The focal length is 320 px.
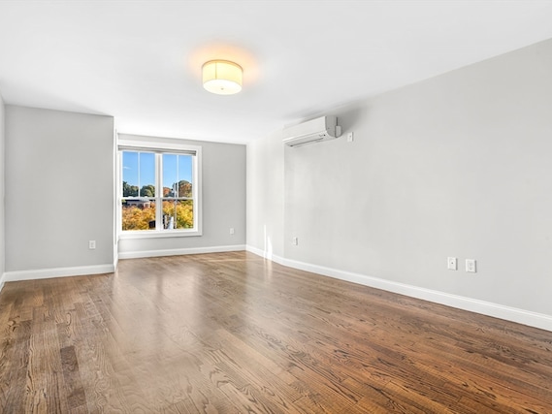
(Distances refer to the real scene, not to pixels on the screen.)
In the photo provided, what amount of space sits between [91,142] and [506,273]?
203 inches

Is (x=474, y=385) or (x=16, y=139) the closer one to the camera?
(x=474, y=385)

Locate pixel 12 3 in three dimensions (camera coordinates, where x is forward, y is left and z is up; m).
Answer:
(2.03, 1.70, 1.31)

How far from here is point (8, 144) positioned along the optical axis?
4059 mm

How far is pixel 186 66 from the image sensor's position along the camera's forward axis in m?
2.94

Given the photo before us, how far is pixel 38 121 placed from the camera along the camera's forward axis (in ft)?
13.8

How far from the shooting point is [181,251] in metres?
6.20

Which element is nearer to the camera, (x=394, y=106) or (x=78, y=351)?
(x=78, y=351)

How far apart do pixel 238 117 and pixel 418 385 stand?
400 centimetres

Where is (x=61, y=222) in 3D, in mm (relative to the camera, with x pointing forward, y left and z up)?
(4332, 2949, -214)

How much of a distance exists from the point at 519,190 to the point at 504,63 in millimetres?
1090

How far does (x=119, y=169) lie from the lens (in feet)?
19.0

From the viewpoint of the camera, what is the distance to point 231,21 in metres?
2.23

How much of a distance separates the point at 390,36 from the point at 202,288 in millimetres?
3136

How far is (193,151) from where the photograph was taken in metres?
6.35

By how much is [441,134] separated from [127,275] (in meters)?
4.25

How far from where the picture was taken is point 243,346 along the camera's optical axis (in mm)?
2154

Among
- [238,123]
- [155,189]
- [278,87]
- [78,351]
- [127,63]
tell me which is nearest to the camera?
[78,351]

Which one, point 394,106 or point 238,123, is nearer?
point 394,106

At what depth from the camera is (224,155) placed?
660cm

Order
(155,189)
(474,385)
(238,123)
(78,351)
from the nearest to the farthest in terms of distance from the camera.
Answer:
(474,385)
(78,351)
(238,123)
(155,189)

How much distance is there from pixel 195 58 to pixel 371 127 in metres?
2.15

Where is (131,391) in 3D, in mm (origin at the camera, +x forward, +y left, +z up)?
(1632, 748, -953)
